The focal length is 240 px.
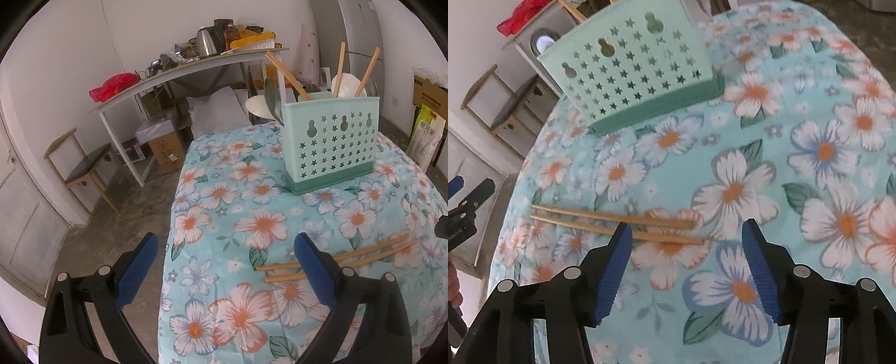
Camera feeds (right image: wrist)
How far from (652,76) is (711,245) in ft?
0.597

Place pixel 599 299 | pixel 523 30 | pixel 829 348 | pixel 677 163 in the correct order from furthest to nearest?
pixel 523 30, pixel 677 163, pixel 829 348, pixel 599 299

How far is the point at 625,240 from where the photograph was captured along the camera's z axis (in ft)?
0.355

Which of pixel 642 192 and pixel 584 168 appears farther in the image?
pixel 584 168

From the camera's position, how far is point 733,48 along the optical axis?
278mm

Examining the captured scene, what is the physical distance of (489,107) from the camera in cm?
120.5

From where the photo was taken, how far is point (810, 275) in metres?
0.069

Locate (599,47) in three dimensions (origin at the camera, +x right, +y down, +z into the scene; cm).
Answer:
(-7.9, -14.0, 21.1)

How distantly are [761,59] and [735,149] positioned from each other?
14.0 centimetres

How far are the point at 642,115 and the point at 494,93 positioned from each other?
1644mm

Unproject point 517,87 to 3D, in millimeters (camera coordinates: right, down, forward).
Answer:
(-1186, -686, 1402)

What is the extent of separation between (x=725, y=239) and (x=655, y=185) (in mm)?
82

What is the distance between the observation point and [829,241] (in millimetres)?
129

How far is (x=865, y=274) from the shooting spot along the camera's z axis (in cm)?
10.7

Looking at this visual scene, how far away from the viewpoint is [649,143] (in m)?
0.237

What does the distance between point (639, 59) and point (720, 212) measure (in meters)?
0.173

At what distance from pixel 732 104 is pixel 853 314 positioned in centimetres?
21.0

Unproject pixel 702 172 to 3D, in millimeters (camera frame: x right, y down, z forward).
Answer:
(25, -8, 195)

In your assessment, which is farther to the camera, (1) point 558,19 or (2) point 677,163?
(1) point 558,19

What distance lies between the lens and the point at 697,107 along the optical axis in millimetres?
238

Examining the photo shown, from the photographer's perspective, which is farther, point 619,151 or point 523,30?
point 523,30

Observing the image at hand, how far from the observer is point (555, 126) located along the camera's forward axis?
1.285 ft

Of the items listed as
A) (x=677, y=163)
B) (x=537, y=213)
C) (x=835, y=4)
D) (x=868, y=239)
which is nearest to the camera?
(x=868, y=239)
